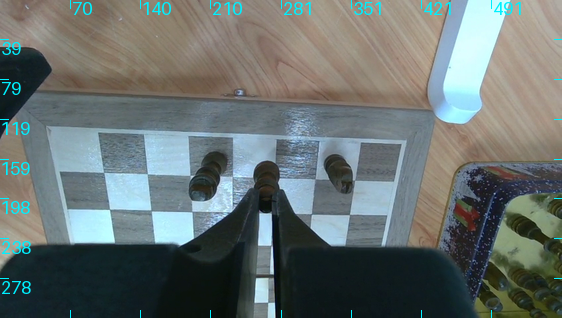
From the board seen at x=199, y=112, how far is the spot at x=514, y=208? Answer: ~11 in
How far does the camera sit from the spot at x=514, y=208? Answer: ~10 in
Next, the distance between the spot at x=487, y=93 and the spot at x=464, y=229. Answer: ~4 in
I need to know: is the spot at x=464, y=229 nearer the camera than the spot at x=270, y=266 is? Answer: nope
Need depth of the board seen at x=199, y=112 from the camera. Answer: ~8 in
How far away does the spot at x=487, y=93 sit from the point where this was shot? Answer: ~9 in
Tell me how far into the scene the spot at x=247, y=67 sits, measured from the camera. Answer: ~8 in
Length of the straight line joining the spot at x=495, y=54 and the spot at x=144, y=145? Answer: ~11 in
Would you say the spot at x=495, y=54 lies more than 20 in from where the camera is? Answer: nope
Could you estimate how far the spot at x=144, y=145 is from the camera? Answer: ~8 in
